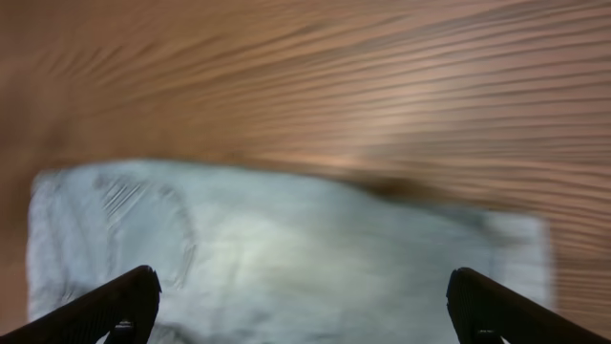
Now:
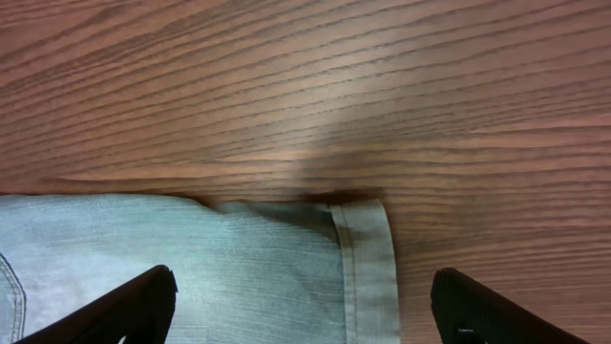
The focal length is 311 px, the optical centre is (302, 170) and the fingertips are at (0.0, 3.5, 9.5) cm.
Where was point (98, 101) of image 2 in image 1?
[288, 97]
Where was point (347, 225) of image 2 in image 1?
[499, 229]
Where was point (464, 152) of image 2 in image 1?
out of view
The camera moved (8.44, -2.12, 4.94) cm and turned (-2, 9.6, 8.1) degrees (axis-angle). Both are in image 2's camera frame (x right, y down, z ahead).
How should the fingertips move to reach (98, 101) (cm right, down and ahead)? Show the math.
In image 1: (288, 97)
Lens distortion: small
With the camera's turn undone = (288, 97) rotated by (2, -9.6, -8.1) degrees = (223, 90)
Parallax in x = 223 − 98 = 125 px
Pixels from centre = 223 − 302 = -79 px
Depth = (focal length × move right − pixels from centre × move ahead) ÷ parallax = (311 × 8.44 − (-79) × 4.94) ÷ 125 = (2624.84 − (-390.26)) ÷ 125 = 3015.1 ÷ 125 = 24.1 cm
Right of the camera ≈ -16.0 cm
Down from the camera ≈ -5.4 cm
From the fingertips = (right, down, depth) − fingertips = (-16.0, -5.4, 24.1) − (0.0, 3.5, 9.5) = (-16.0, -8.9, 14.6) cm
Between the fingers? no
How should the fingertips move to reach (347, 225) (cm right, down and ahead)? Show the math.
In image 1: (499, 229)
Lens distortion: small
With the camera's turn undone = (499, 229) rotated by (2, -9.6, -8.1) degrees = (437, 191)
Parallax in x = 437 − 347 = 90 px
Pixels from centre = 437 − 302 = 135 px
Depth = (focal length × move right − pixels from centre × move ahead) ÷ parallax = (311 × 8.44 − 135 × 4.94) ÷ 90 = (2624.84 − 666.9) ÷ 90 = 1957.94 ÷ 90 = 21.8 cm
Right of the camera = (x − centre x) × depth ÷ focal length = (347 − 302) × 21.8 ÷ 311 = 3.2 cm
Down from the camera = (y − centre y) × depth ÷ focal length = (225 − 170) × 21.8 ÷ 311 = 3.9 cm
From the fingertips = (right, down, depth) − fingertips = (3.2, 3.9, 21.8) − (0.0, 3.5, 9.5) = (3.2, 0.4, 12.3) cm
Between the fingers? no
